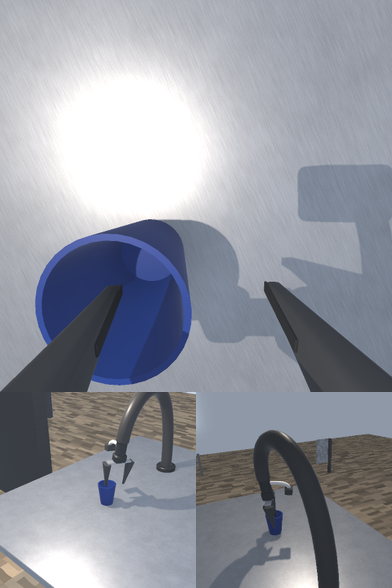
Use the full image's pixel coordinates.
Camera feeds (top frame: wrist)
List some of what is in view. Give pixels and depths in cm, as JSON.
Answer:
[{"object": "cup", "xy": [143, 303], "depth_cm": 16.7}]

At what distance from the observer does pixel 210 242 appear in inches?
7.55

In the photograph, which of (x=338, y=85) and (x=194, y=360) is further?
(x=194, y=360)

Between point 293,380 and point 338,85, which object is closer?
point 338,85

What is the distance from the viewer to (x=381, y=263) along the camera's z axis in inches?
7.41

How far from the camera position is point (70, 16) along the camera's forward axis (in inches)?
7.01

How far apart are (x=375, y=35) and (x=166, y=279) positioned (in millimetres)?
215

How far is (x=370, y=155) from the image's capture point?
7.10 inches

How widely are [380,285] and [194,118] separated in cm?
17.8

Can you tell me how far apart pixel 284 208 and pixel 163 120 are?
0.11 metres

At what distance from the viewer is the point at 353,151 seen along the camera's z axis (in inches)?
7.11

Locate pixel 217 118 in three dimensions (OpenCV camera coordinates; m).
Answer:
(0.015, -0.055, 0.182)

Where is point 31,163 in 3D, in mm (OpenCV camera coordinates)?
(-124, -25, 191)

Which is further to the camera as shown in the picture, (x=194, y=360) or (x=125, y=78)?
(x=194, y=360)

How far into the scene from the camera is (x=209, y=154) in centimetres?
18.5

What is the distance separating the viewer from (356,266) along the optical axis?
189 millimetres

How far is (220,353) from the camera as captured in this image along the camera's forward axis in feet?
0.66

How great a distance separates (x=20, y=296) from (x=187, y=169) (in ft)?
0.55
